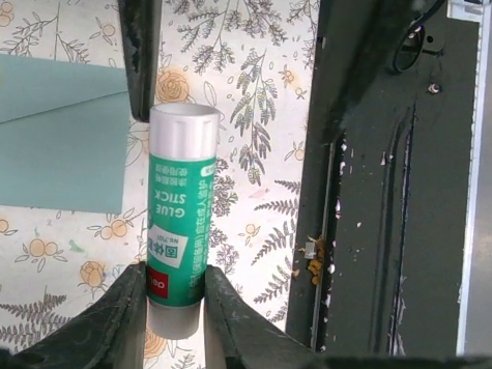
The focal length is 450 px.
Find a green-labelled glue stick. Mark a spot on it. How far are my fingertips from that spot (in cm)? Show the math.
Where the fingertips would meet: pixel (174, 276), depth ≈ 14.9 cm
Green-labelled glue stick: pixel (183, 122), depth ≈ 11.7 cm
Forward = object depth - fingertip depth = 11.7 - 14.9 = -3.2 cm
Right of the fingertips ≈ 0.3 cm
Down from the fingertips ≈ -4.4 cm
Distance = √(forward² + right² + down²) = √((-3.2)² + 0.3² + (-4.4)²) = 5.4 cm
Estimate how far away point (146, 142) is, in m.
0.340
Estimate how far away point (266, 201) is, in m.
0.354
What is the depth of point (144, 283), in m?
0.129
